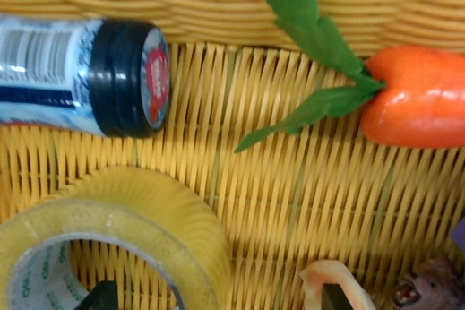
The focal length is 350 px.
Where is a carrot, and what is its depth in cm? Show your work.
Location: (443, 99)
Endpoints: (445, 52), (445, 147)
Size in pixels = 147 - 52 = 95 px
Real size ≈ 3.8 cm
Distance from the camera = focal length * real size / size in pixels = 350 * 3.8 / 95 = 14.0 cm
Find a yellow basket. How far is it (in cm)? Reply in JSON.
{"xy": [324, 193], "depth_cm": 18.1}
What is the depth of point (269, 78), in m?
0.165
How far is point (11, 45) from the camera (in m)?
0.123
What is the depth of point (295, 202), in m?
0.181
